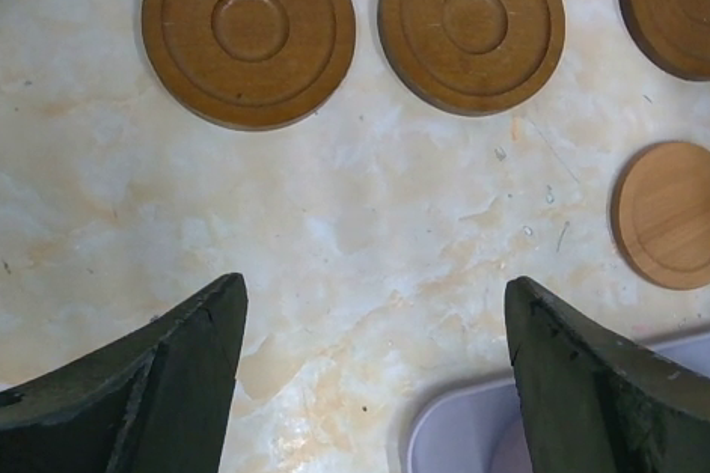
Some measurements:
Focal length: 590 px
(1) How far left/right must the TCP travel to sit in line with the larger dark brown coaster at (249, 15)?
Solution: Left 0.068m
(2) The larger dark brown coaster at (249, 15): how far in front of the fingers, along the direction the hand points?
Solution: Approx. 0.197m
